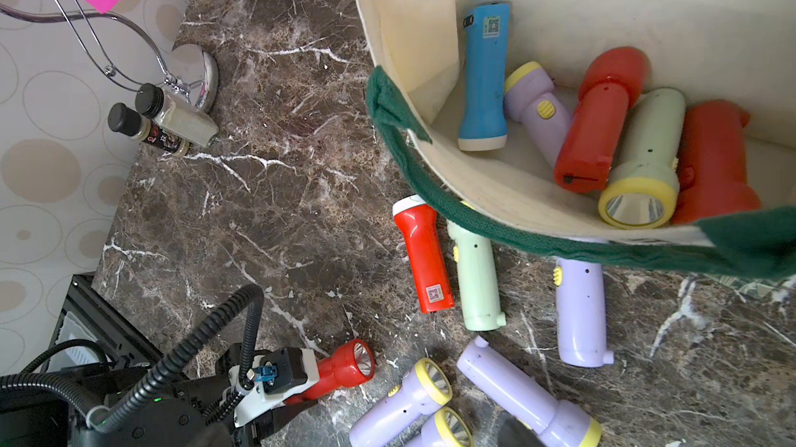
Which way should the gripper drift, left or right, to steer clear of the bagged pale green flashlight at (642, 190)?
Left
With x counting up from the image's left edge, would assigning the blue flashlight at (482, 134)'s x to the bagged pale green flashlight at (642, 190) by mistake give an x that is too small or too large?
Too small
